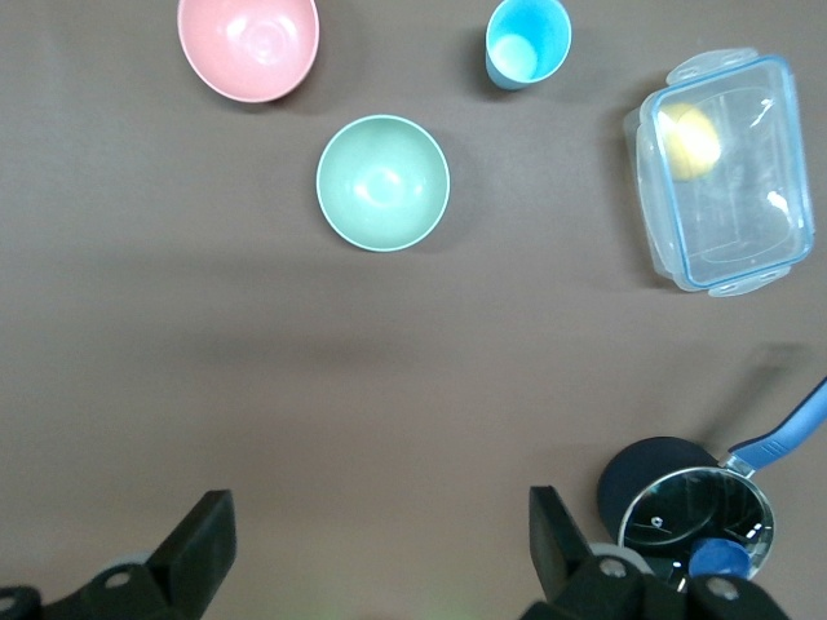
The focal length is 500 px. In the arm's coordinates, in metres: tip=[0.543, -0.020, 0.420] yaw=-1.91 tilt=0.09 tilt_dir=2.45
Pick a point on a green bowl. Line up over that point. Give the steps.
Green bowl: at (383, 180)
Going straight down, the gripper lands at: (415, 289)
Error right in the picture ≈ -0.033 m
Error up in the picture ≈ 0.123 m
Picture right, in the arm's axes = (cos(yaw), sin(yaw)) = (cos(-1.91), sin(-1.91)) = (-0.333, -0.943)
Picture up, in the arm's axes = (-sin(yaw), cos(yaw)) = (0.943, -0.333)
Move = error right × picture right + error up × picture up = -0.033 × (-0.333, -0.943) + 0.123 × (0.943, -0.333) = (0.127, -0.010) m
Goal = tip + move = (0.543, -0.020) + (0.127, -0.010) = (0.670, -0.030) m
Distance to move = √(0.127² + (-0.010)²) = 0.127 m
Lined up before moving (within 0.02 m)? 0.127 ≥ 0.02, so no
